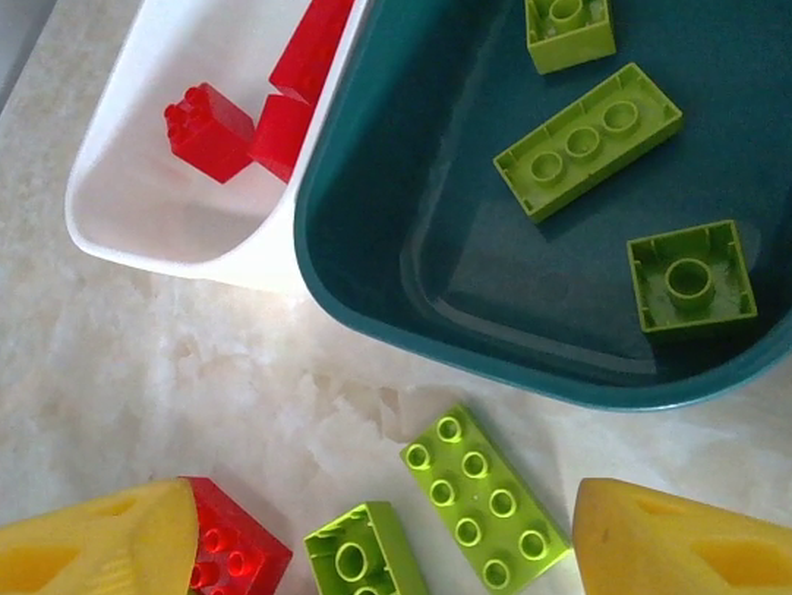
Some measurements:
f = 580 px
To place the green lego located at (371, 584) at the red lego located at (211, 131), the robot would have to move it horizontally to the left in the image.
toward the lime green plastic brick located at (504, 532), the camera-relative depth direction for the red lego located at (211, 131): closer
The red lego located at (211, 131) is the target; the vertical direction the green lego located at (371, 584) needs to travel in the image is up.
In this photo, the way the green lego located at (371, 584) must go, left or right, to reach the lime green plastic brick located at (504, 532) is right.
